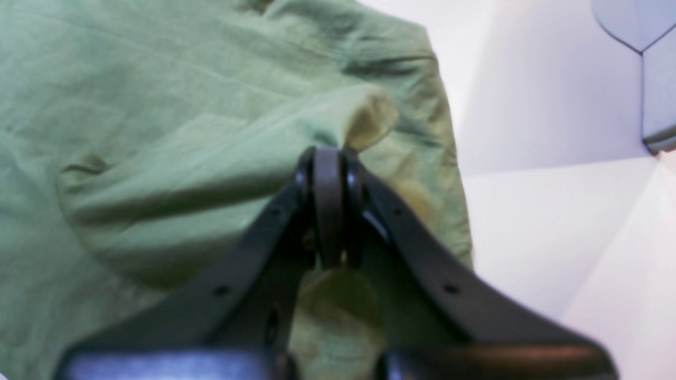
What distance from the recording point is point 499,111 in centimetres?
22.8

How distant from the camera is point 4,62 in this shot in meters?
0.200

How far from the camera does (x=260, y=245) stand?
7.2cm

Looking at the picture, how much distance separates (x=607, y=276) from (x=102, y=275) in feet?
1.075

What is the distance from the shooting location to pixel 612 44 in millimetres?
258

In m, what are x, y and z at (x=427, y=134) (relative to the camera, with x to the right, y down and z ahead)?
(0.063, -0.040, 0.204)

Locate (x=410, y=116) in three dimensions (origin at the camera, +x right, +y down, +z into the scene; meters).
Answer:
(0.051, -0.053, 0.207)

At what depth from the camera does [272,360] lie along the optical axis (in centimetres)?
3.7

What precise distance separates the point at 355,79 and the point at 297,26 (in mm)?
62

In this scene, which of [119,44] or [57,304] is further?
[119,44]

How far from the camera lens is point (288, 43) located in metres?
0.223

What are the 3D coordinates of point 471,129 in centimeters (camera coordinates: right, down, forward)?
(10.2, -4.7, 22.2)

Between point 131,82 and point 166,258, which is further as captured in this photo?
point 131,82

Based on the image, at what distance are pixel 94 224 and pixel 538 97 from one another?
0.324 metres

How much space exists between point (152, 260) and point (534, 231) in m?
0.248

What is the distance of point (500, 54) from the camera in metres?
0.241

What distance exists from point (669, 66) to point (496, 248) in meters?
0.215

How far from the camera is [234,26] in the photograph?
22.4 cm

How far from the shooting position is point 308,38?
8.73 inches

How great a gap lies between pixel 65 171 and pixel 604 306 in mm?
368
